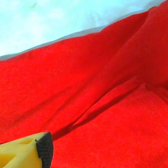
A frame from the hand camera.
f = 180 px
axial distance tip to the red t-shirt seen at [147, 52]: 4.6 in
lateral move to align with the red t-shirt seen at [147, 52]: right 1.6 in
